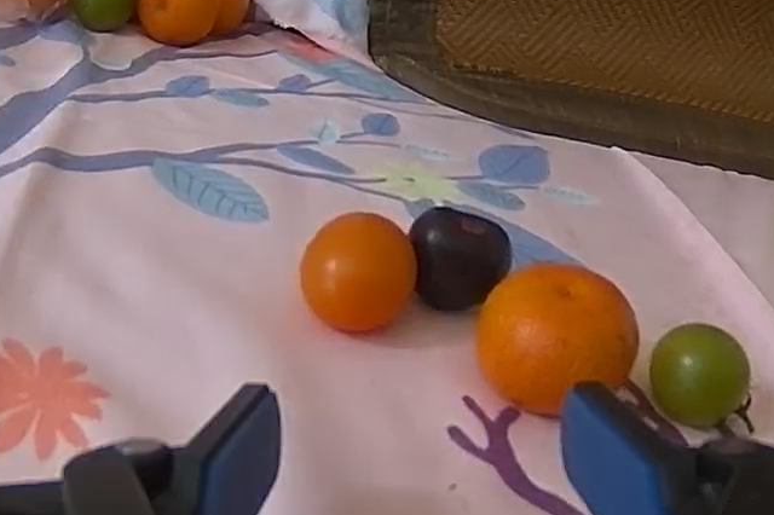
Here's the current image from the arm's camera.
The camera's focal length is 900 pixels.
For someone standing behind the camera and facing the same way, is the dark plum to their left or right of the green-brown fruit at (700,374)?
left
If the picture stays fixed, which way must the frame move to put the pink floral cloth at (172,392) in the centre, left or right?
left
If a gripper meant to grasp the leftmost of the dark plum or the green-brown fruit at (700,374) in the image slipped onto the other one, which did it end up grasping?
the green-brown fruit
If this photo were mirrored side-to-side, on which side of centre would the pink floral cloth at (172,392) be: left or right?
right
